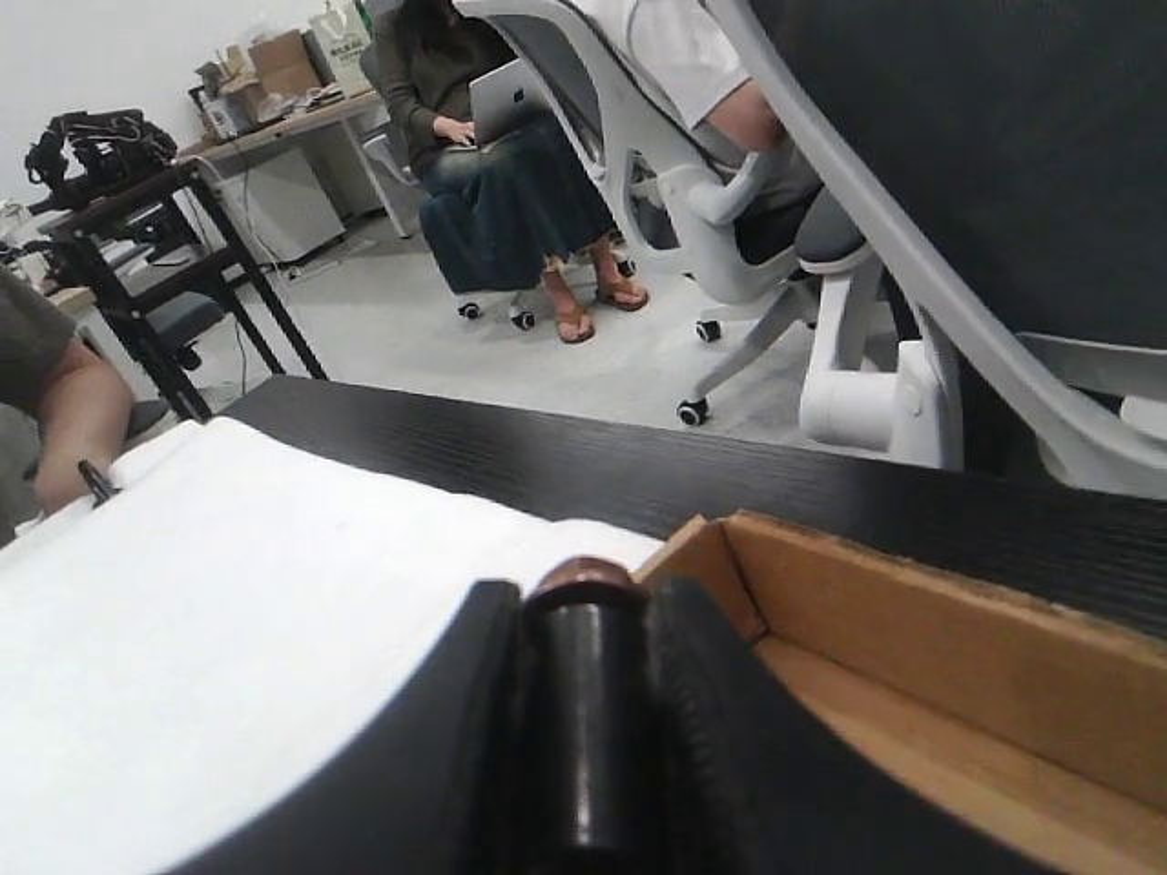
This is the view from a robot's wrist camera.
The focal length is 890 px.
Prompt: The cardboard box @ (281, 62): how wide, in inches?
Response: Around 11.5 in across.

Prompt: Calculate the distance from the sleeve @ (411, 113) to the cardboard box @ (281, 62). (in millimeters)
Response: They're about 2507 mm apart.

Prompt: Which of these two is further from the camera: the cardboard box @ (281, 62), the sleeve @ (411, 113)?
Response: The cardboard box is the more distant one.

